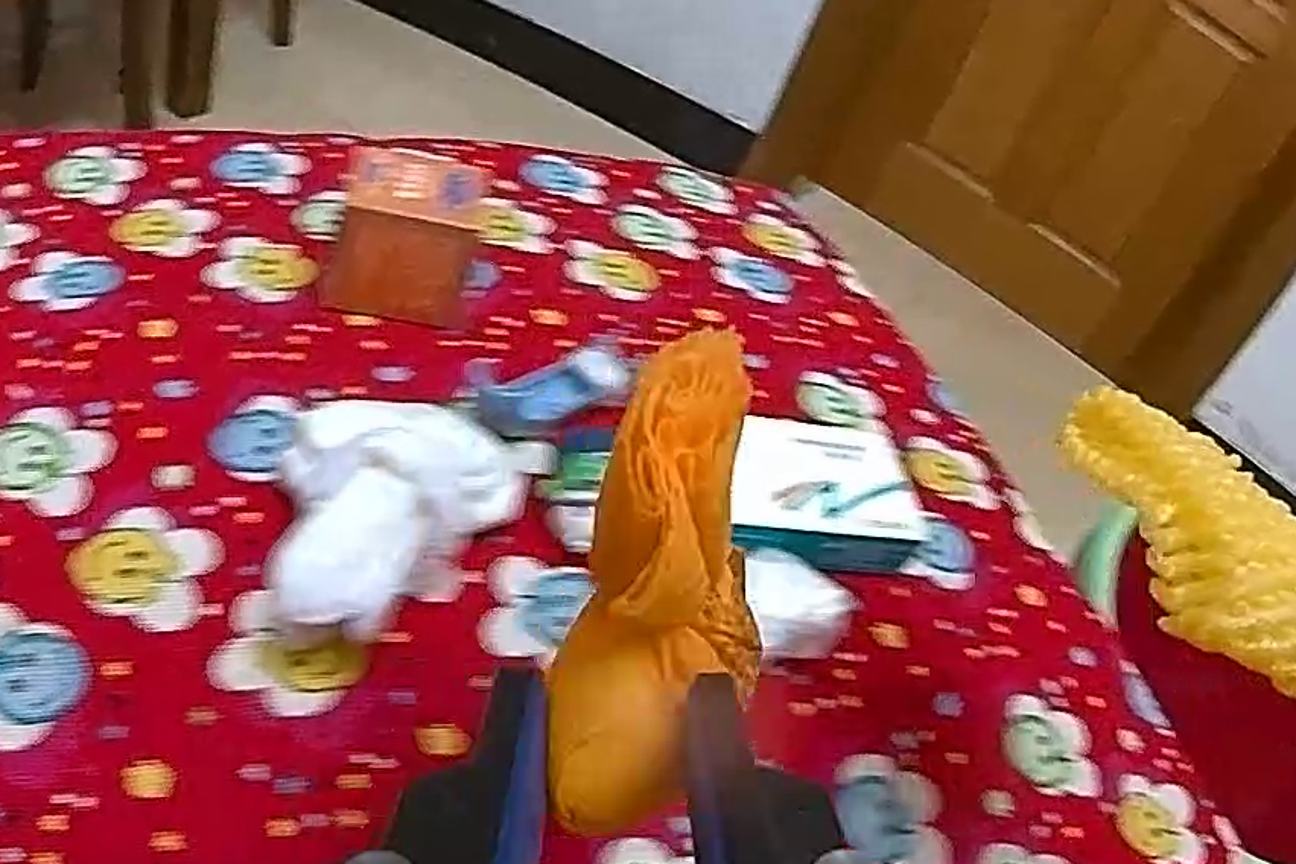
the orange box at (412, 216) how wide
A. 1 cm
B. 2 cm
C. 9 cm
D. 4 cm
D
